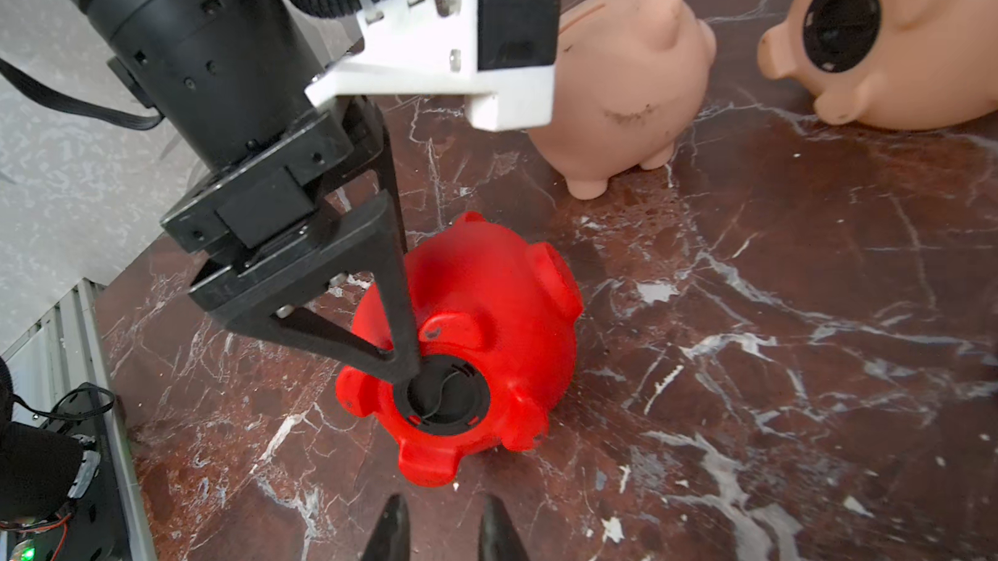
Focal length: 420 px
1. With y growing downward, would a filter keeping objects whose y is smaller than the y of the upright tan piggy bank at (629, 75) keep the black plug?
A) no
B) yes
A
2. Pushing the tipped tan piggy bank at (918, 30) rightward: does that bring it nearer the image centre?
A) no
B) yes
A
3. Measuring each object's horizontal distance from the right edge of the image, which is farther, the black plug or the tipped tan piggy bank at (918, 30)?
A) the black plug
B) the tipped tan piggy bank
A
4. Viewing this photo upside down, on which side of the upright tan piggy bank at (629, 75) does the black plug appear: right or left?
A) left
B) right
B
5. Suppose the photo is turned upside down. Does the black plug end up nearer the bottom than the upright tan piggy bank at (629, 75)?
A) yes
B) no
B
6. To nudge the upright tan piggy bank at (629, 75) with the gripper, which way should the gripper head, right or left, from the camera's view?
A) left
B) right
B
